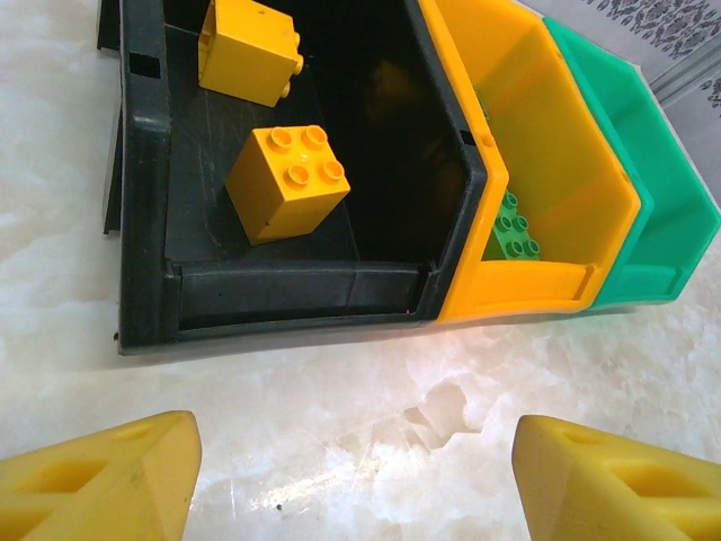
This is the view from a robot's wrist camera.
Query: To keep the part of the orange bin at (x=530, y=169) in the shot while discarding one half, right or left, which half goes?
Result: left
Query: Laying a cloth over one half of the frame, left or right, which half leaves the green lego at (x=513, y=231) covered?
Result: right
